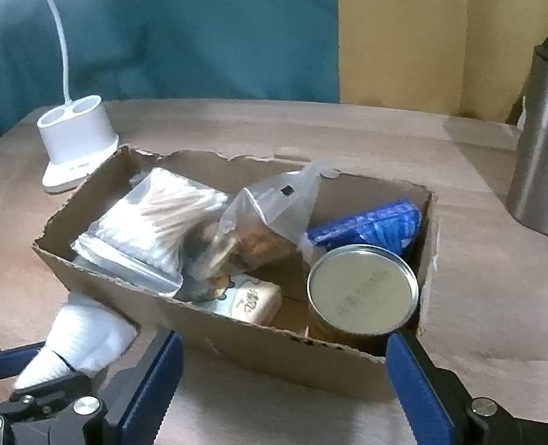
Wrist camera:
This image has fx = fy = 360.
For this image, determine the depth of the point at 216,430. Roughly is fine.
approximately 181 mm
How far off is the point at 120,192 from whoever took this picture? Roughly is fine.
approximately 295 mm
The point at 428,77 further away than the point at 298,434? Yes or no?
yes
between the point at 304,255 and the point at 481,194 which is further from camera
the point at 481,194
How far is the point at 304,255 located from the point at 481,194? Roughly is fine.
approximately 216 mm
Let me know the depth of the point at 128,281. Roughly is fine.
approximately 209 mm
